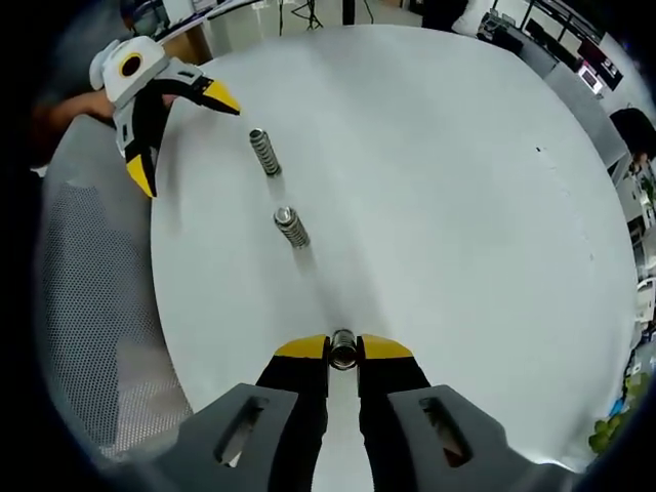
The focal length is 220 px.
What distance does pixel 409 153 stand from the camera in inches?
8.23

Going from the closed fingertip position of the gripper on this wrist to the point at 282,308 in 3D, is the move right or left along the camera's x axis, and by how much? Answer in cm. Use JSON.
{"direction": "left", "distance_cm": 4.8}

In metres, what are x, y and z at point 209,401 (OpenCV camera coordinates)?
(-0.123, 0.156, 0.139)

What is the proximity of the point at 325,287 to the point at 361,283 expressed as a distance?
29 millimetres

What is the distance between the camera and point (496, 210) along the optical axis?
0.190 m

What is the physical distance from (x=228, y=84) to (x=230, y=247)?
0.986 feet

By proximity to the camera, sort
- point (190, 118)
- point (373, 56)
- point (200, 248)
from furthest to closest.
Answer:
point (373, 56) → point (190, 118) → point (200, 248)

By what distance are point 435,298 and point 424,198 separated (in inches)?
3.70

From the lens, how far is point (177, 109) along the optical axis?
260 millimetres

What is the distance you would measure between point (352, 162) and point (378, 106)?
10.3cm

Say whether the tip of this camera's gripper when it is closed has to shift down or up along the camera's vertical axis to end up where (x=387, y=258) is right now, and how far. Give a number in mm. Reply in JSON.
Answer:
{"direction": "up", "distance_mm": 47}

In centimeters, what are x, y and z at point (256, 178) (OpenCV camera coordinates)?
(-8.1, -6.2, 20.3)

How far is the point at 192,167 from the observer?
0.213 m

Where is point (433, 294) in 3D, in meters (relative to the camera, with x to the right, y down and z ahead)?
(0.082, 0.046, 0.168)

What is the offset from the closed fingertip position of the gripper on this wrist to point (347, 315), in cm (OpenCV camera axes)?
(0.5, -0.3, 3.9)

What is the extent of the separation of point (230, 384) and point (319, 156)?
0.238m

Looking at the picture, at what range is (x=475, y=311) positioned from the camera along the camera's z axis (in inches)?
6.36

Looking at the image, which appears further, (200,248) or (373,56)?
(373,56)

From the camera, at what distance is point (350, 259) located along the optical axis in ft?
0.584

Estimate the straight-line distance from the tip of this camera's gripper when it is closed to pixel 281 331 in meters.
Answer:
0.062

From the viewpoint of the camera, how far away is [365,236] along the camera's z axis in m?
0.183

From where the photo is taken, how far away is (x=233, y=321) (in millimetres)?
164

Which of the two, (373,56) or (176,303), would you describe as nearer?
(176,303)

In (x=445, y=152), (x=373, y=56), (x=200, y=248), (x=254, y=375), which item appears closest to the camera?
(x=254, y=375)

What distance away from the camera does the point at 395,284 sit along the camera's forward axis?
0.562 ft

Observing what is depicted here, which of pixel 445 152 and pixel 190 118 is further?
pixel 190 118

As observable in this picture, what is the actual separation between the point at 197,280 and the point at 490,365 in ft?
0.970
